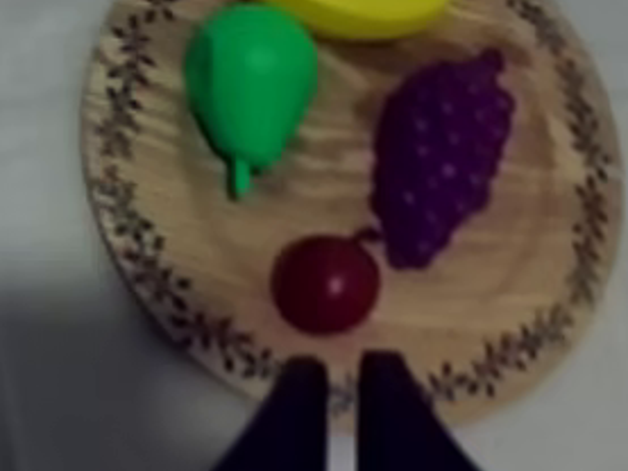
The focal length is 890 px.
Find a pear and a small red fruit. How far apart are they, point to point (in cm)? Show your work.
Pear: pixel (250, 57), depth ~ 40.2 cm
Small red fruit: pixel (325, 281), depth ~ 39.5 cm
Gap across the image ~ 10.8 cm
Depth gap = 40.2 - 39.5 = 0.7 cm
Total distance = sqrt(gap across the image**2 + depth gap**2) = sqrt(10.8**2 + 0.7**2) = 10.8 cm
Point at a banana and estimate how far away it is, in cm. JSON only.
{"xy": [357, 7], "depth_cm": 44.8}
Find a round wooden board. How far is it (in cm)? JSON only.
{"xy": [484, 318], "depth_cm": 45.5}
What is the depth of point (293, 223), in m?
0.437
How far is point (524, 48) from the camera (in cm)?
51.5
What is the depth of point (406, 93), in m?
0.449
